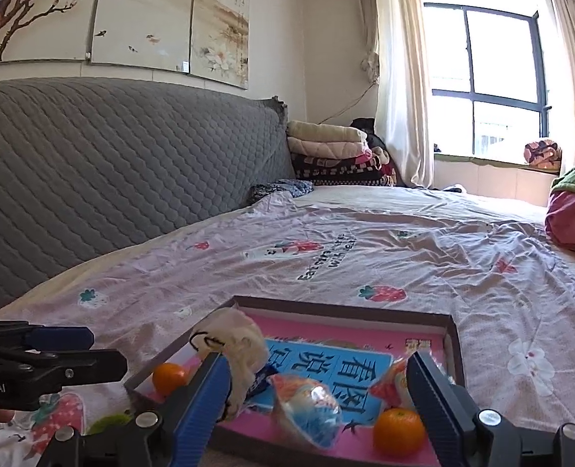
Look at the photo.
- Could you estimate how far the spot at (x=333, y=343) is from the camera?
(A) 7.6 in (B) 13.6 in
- B
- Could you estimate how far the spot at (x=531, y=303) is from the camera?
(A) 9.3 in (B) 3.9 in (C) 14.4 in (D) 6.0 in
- C
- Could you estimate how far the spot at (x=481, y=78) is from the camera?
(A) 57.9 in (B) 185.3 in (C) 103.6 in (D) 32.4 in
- C
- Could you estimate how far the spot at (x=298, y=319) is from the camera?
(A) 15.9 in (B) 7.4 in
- A
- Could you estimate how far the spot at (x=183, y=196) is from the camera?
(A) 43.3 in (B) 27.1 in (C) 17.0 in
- A
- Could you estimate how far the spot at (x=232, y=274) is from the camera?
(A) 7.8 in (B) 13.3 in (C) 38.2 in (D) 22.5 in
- D
